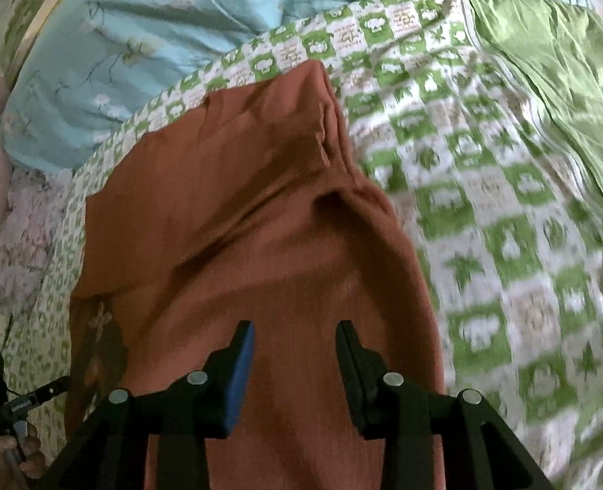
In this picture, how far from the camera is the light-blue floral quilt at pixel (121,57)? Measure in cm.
Somewhere near 29.5 cm.
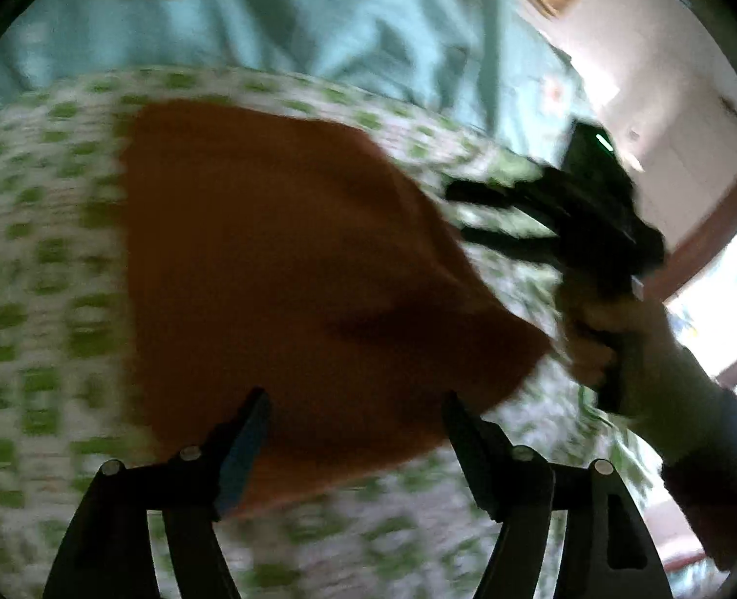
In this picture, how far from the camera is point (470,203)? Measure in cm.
Somewhere near 17.0 cm.
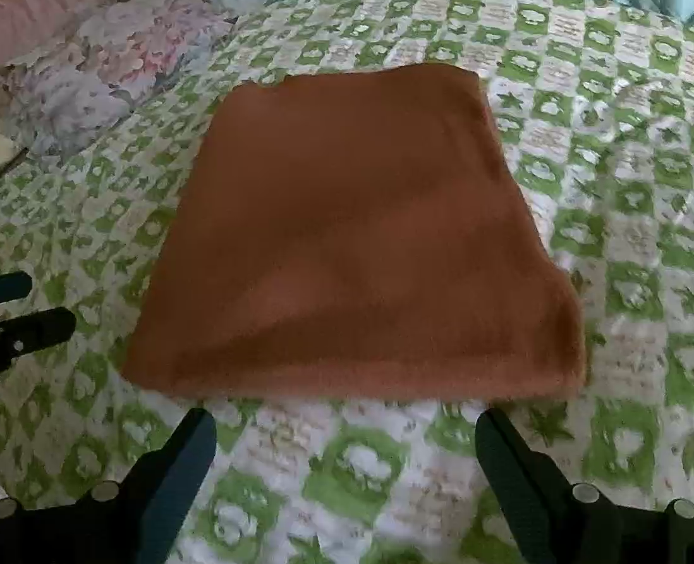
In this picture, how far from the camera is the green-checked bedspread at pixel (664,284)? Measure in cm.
Somewhere near 17.9 cm.
